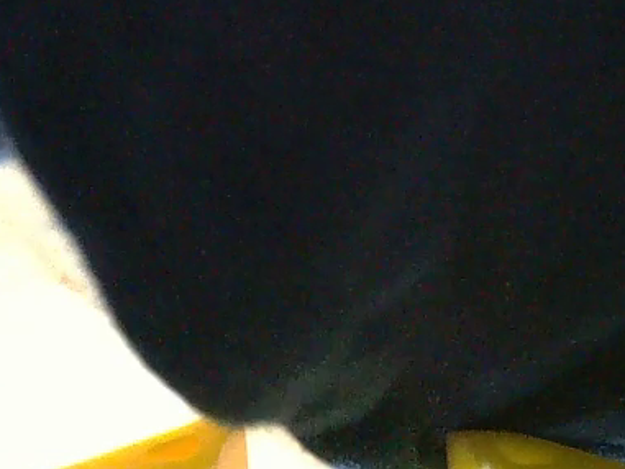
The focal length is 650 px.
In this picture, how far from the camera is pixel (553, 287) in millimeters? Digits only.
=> 73
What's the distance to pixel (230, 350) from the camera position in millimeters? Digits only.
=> 82
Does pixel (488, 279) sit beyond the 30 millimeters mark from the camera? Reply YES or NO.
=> YES
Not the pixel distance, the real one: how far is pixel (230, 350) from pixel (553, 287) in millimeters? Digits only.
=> 40
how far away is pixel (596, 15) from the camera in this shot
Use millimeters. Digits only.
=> 55
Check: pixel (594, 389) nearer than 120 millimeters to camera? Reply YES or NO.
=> YES
